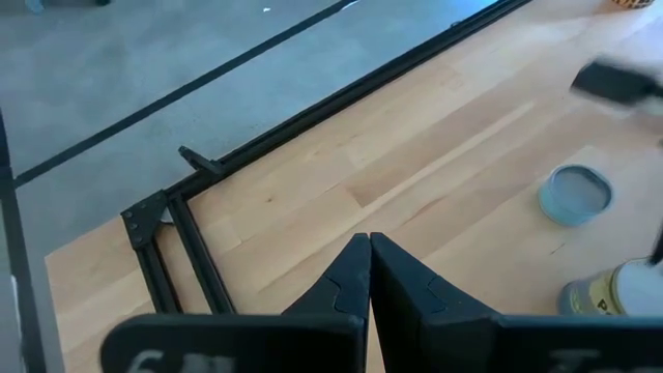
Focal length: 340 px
**Question:** Of the two, the yellowish can at (615, 291) and the blue-grey can at (575, 194), which is closest to the camera?
**Answer:** The yellowish can.

**Question:** open gripper how much for the blue-grey can at (575, 194)? In meters, please.
**Answer:** 0.074 meters.

